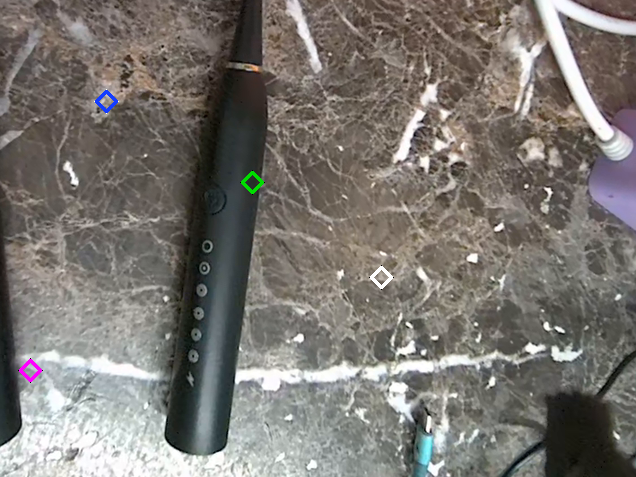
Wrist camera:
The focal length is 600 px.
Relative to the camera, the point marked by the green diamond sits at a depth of 22.6 cm.
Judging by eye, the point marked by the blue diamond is 21.5 cm from the camera.
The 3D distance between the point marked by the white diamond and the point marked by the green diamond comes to 8.7 cm.
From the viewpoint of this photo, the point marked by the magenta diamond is 22.4 cm away.
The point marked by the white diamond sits 28.6 cm from the camera.
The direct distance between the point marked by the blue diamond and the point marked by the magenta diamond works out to 9.7 cm.
